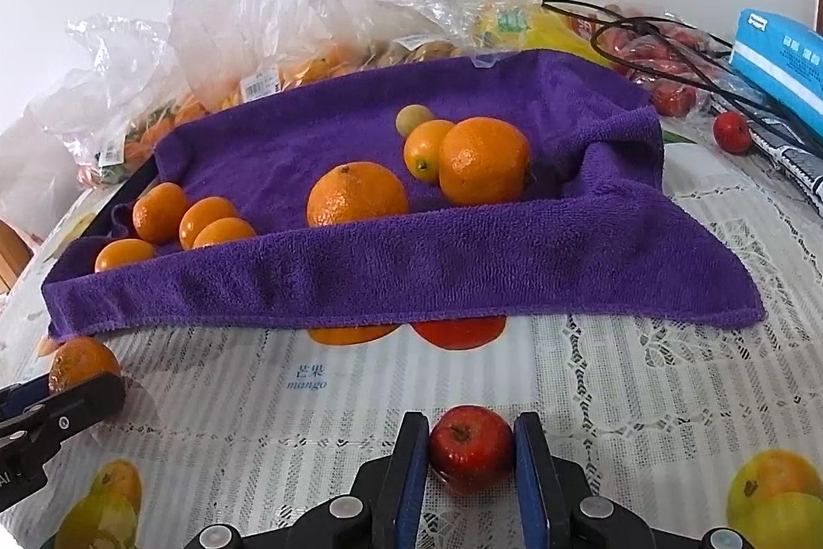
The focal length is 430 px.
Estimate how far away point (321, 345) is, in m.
0.16
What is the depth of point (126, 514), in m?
0.11
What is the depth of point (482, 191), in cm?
17.1
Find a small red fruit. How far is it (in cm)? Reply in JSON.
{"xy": [472, 441], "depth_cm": 10.7}
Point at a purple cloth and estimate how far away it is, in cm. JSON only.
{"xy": [593, 240], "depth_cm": 13.5}
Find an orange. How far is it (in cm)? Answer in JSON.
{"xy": [484, 154], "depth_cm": 16.5}
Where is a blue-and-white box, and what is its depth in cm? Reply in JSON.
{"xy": [779, 47], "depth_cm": 19.7}
